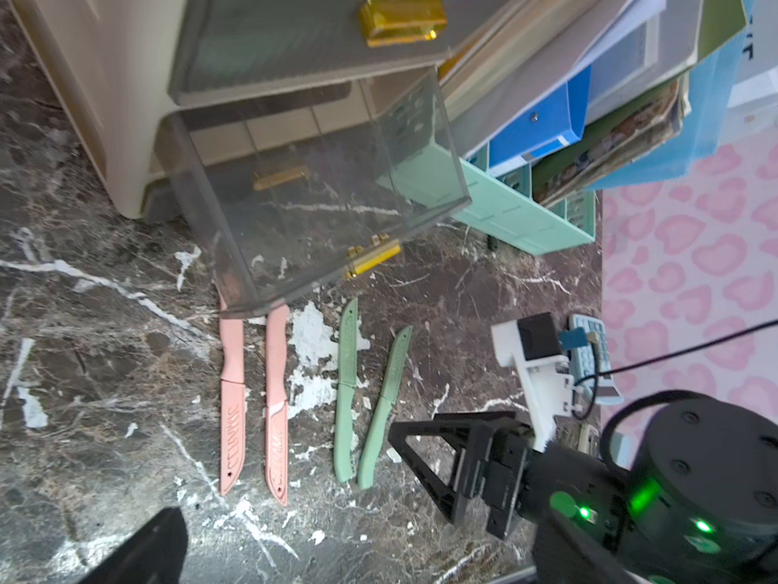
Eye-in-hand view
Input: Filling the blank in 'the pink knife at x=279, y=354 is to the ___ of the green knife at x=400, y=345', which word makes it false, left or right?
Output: right
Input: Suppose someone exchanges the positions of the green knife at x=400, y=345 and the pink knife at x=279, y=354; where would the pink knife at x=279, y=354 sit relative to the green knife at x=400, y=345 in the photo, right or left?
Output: right
